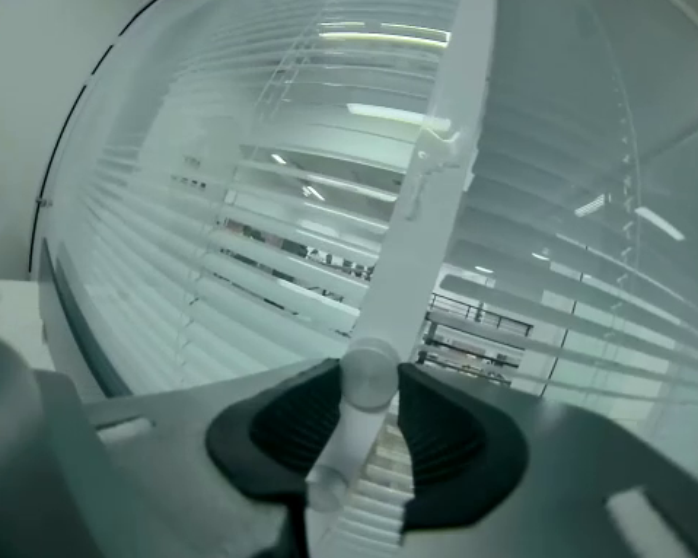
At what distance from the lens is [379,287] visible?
12.5cm

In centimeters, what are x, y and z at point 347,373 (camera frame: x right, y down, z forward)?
(-0.1, 5.4, 12.2)

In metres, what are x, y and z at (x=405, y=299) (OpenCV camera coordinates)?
(0.032, 0.012, 0.122)

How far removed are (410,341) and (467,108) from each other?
15.4 cm

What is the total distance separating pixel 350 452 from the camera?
114 mm

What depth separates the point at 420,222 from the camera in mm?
119

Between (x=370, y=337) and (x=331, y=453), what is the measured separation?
7.6cm

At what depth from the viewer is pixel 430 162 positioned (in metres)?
0.117

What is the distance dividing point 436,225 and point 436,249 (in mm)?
15

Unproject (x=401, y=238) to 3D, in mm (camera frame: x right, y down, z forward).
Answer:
(30, -23, 122)

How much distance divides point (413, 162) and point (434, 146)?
0.060 ft

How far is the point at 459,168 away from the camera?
112 millimetres

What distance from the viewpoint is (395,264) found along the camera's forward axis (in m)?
0.123

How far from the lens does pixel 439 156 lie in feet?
0.378

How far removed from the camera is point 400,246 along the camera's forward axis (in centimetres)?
12.2

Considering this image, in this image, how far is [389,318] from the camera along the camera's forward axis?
4.87 inches

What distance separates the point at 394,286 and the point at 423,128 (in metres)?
0.102
